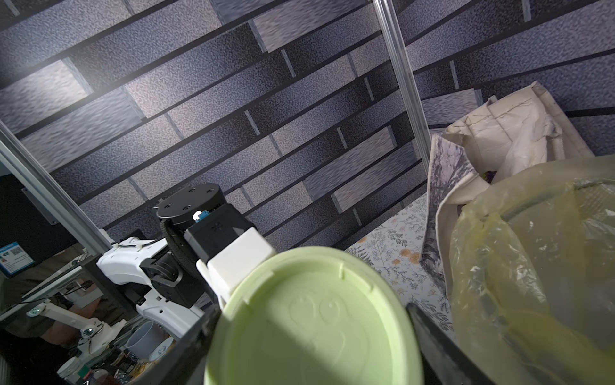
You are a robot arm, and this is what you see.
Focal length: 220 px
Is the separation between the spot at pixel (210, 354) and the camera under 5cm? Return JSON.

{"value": false}

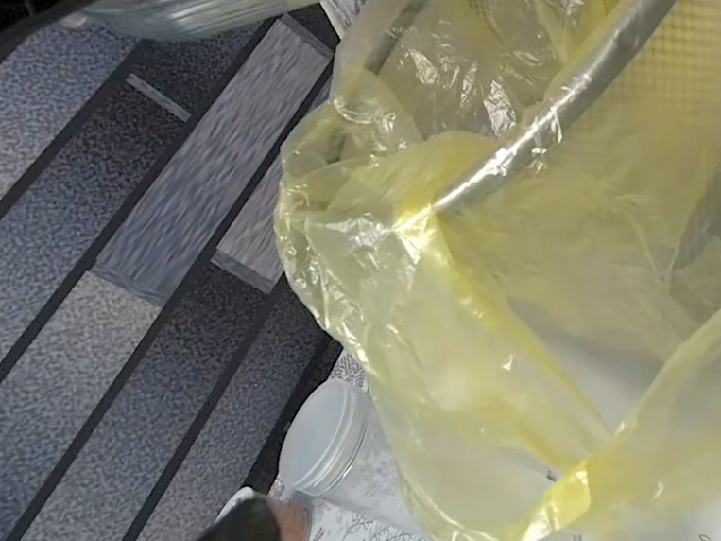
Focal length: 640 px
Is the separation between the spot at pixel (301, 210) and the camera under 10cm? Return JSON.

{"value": false}

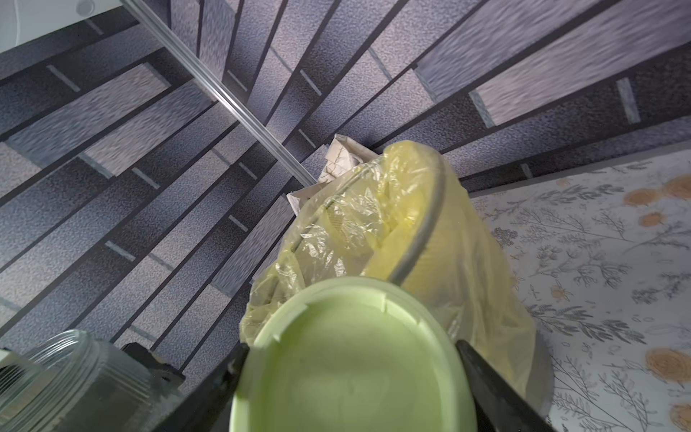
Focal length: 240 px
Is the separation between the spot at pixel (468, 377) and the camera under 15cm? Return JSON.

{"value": true}

